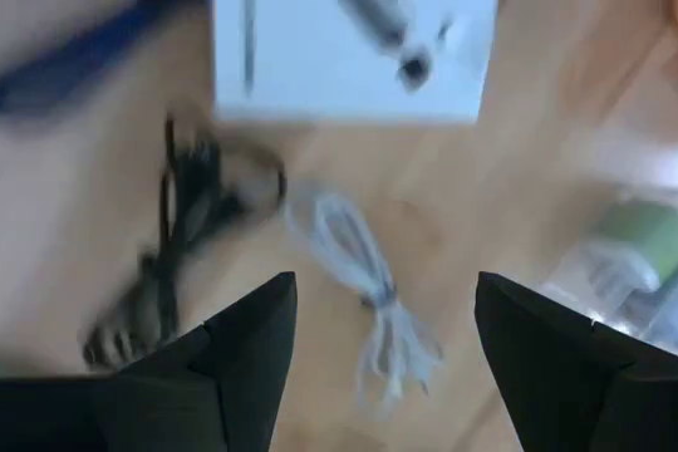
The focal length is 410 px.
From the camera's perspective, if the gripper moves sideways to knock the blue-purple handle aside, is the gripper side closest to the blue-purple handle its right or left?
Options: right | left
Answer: left
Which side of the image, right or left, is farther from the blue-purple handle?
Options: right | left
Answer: right
